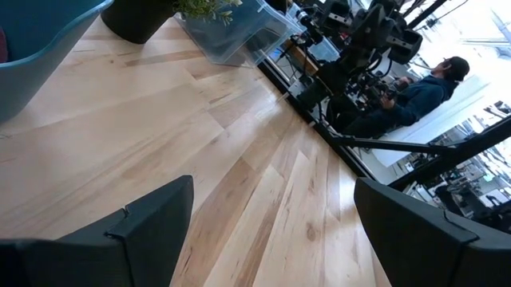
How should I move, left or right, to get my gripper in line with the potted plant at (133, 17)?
left
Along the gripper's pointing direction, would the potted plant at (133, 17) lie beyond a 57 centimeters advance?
no
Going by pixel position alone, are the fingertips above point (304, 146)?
no
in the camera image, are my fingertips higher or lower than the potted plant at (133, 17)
lower
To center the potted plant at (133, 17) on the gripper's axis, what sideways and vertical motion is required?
left by 18.2 centimeters and up by 10.2 centimeters
